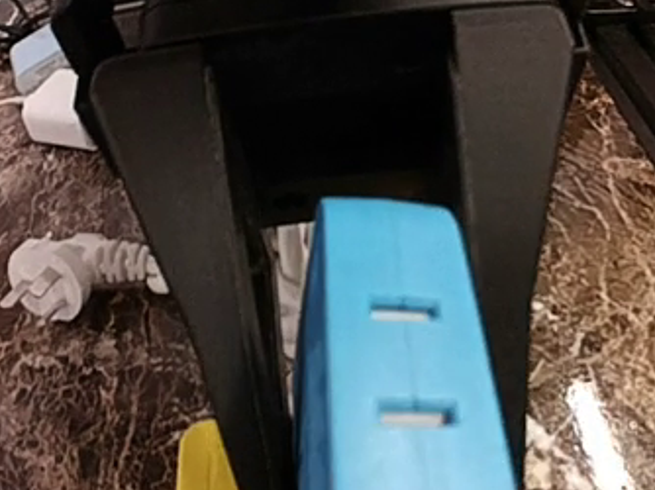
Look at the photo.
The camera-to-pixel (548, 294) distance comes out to 244 mm.
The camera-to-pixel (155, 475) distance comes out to 215 mm.
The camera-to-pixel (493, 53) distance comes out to 100 mm.
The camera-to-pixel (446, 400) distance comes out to 66 mm.
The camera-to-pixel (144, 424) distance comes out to 228 mm.
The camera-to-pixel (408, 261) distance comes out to 78 mm.
